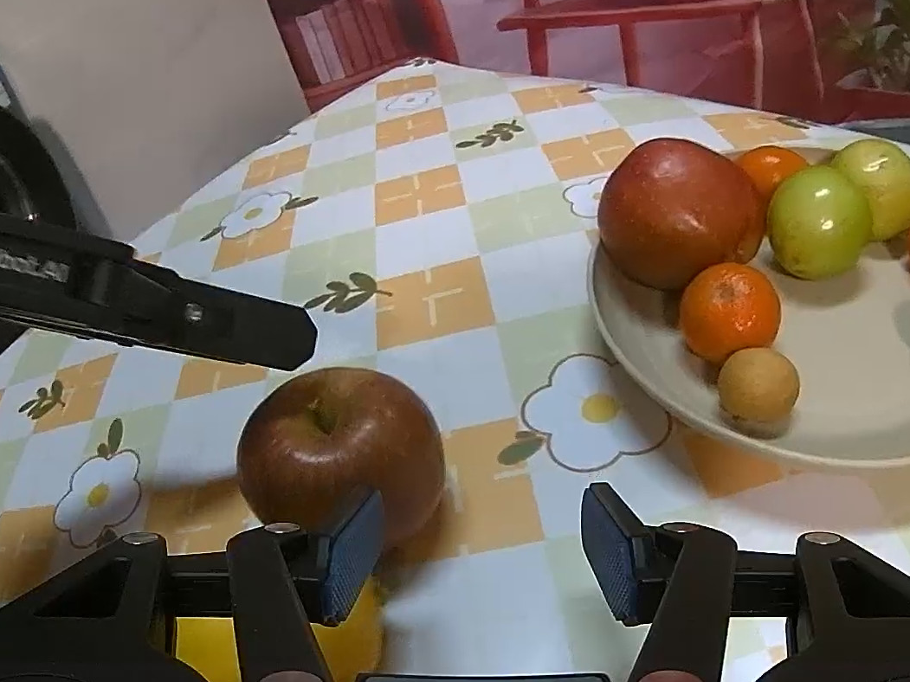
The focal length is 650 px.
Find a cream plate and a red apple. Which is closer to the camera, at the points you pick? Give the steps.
Cream plate: pixel (874, 408), depth ≈ 20.0 cm
Red apple: pixel (331, 431), depth ≈ 16.9 cm
Depths: 16.9 < 20.0
Closer: red apple
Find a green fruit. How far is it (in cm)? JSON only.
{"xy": [816, 216], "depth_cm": 22.8}
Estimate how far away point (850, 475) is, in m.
0.189
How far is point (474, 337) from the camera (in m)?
0.282
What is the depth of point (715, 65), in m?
0.808
